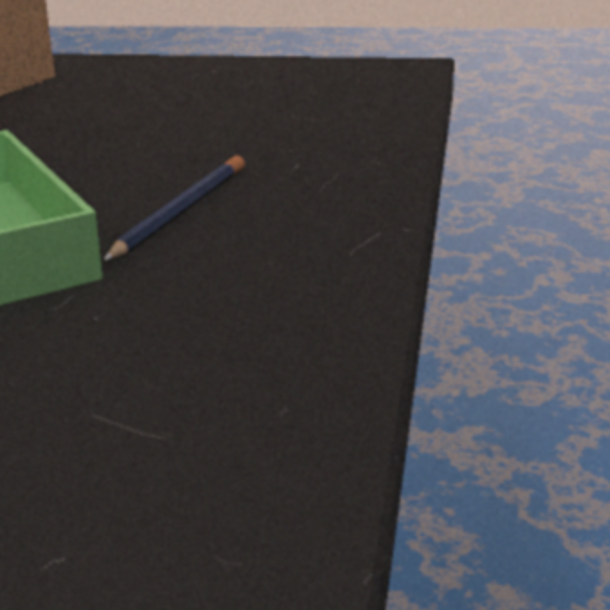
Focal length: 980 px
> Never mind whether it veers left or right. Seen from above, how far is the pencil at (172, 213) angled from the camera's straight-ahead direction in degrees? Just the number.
23
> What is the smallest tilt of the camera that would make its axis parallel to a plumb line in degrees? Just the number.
62
